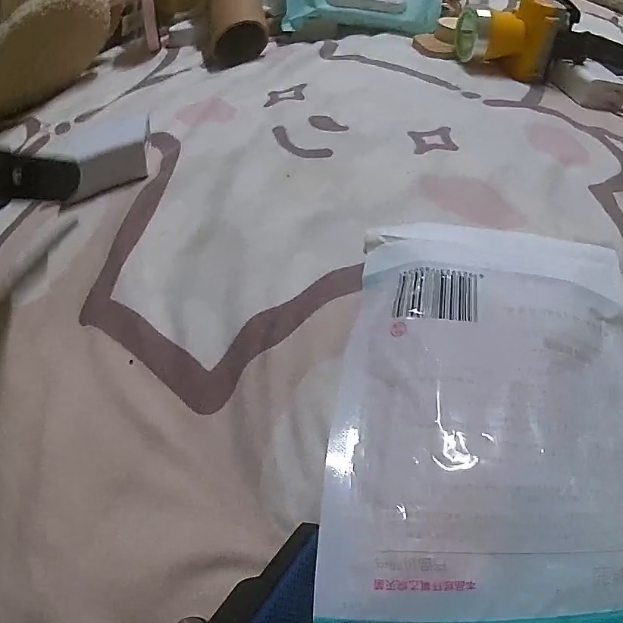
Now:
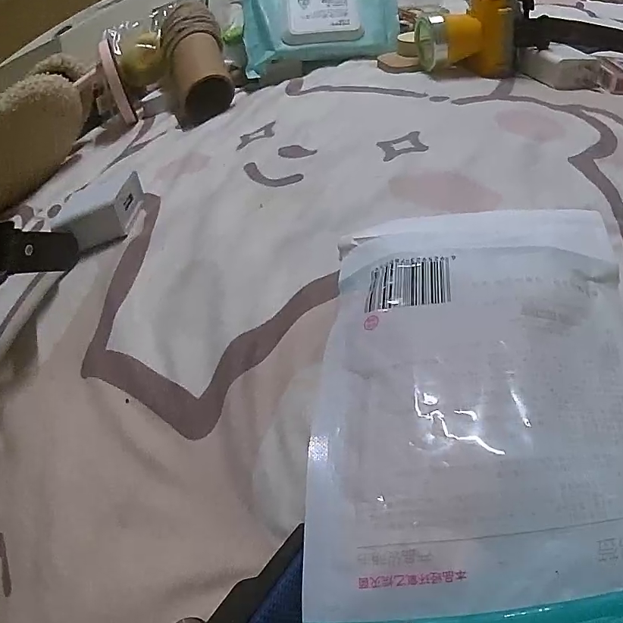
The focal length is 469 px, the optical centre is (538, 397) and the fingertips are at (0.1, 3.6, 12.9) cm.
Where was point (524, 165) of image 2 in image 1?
[549, 187]
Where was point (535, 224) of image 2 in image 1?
[560, 256]
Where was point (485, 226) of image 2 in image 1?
[514, 250]
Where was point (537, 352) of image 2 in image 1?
[555, 386]
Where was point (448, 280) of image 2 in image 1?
[475, 299]
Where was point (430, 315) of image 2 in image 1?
[457, 332]
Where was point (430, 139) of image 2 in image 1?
[461, 140]
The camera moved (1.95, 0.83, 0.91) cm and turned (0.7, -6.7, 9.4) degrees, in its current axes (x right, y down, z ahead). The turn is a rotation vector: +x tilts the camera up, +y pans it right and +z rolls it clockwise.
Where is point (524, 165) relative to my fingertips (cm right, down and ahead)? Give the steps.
Same point in image 1: (549, 187)
Lens distortion: large, but it mostly cancels out here
With the camera's turn undone = (549, 187) rotated by (-0.7, 6.7, -9.4) degrees = (570, 189)
Disparity in x = 570 − 524 = 46 px
Pixels from centre = 570 − 538 = 32 px
Depth = (focal length × move right − pixels from centre × move ahead) ÷ disparity = (469 × 1.95 − 32 × 0.91) ÷ 46 = (914.55 − 29.12) ÷ 46 = 885.43 ÷ 46 = 19.2 cm
Right of the camera ≈ -0.6 cm
Down from the camera ≈ -10.4 cm
From the fingertips = (right, down, depth) − fingertips = (-0.6, -10.4, 19.2) − (0.1, 3.6, 12.9) = (-0.7, -14.0, 6.3) cm
Is that point where the fingertips would close? no
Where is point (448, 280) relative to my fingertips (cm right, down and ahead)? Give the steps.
Same point in image 1: (475, 299)
Lens distortion: small
With the camera's turn undone = (475, 299) rotated by (-0.7, 6.7, -9.4) degrees = (516, 313)
Disparity in x = 516 − 448 = 68 px
Pixels from centre = 516 − 538 = -22 px
Depth = (focal length × move right − pixels from centre × move ahead) ÷ disparity = (469 × 1.95 − (-22) × 0.91) ÷ 68 = (914.55 − (-20.02)) ÷ 68 = 934.57 ÷ 68 = 13.7 cm
Right of the camera ≈ -2.7 cm
Down from the camera ≈ -3.6 cm
From the fingertips = (right, down, depth) − fingertips = (-2.7, -3.6, 13.7) − (0.1, 3.6, 12.9) = (-2.8, -7.2, 0.8) cm
Is that point where the fingertips would close? no
